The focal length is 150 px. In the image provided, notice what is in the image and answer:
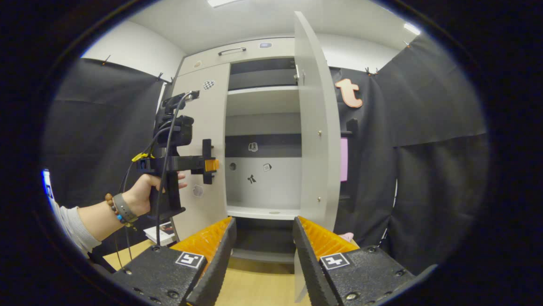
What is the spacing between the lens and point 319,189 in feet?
0.61

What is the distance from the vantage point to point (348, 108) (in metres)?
0.91

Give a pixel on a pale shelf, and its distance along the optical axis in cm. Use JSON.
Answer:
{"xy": [261, 99], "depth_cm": 50.7}

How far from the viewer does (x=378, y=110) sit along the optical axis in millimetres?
863

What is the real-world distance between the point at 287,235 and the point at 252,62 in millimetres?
820

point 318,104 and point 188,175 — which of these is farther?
point 188,175

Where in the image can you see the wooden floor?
[254, 298]

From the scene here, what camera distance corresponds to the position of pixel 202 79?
461 millimetres

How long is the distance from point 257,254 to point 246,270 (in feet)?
0.46

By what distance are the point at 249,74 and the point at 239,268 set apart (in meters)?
0.94

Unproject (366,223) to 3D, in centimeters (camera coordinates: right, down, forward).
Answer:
(73.1, 58.3, 84.5)

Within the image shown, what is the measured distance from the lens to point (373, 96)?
0.88 meters

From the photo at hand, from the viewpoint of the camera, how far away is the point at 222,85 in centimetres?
44.7

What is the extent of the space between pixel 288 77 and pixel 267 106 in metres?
0.19

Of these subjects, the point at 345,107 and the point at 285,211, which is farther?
the point at 345,107

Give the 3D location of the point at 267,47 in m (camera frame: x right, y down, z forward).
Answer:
(-0.010, -0.462, 0.441)

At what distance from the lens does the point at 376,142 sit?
33.89 inches

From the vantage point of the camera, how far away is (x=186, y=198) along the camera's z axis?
17.57 inches

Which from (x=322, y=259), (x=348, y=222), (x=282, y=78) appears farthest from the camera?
(x=348, y=222)
